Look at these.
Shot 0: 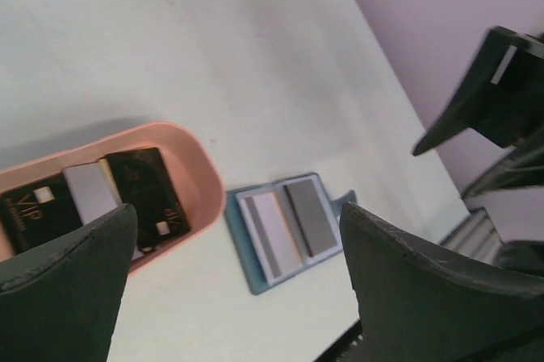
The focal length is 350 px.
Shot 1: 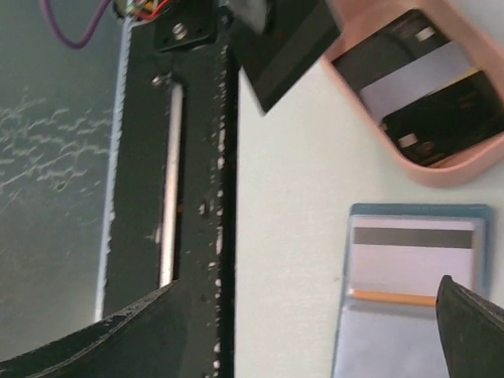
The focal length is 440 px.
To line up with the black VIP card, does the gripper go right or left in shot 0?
left
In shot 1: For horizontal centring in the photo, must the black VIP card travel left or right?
left
